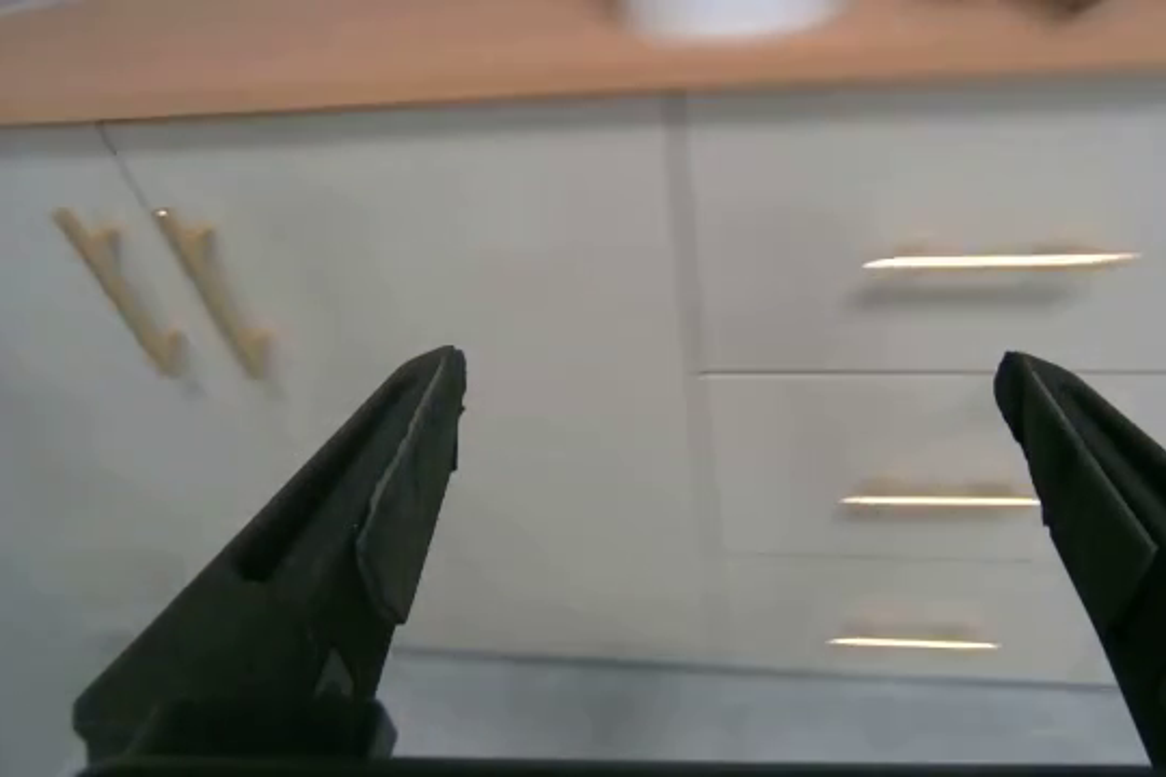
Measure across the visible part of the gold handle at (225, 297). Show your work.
Physical span ≈ 12.8 cm
Edges: (183, 224), (265, 366)
Apparent span = √((265 - 183)² + (366 - 224)²) = 164 px
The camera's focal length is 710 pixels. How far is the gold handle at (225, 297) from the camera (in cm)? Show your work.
Distance from the camera = focal length × physical span / apparent span = 710 × 12.8 / 164 = 55.4 cm
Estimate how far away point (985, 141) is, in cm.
43.2
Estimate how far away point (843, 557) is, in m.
0.69
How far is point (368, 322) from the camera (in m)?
0.56
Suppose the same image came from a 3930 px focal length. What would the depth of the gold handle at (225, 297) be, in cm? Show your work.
Distance from the camera = focal length × physical span / apparent span = 3930 × 12.8 / 164 = 306.7 cm
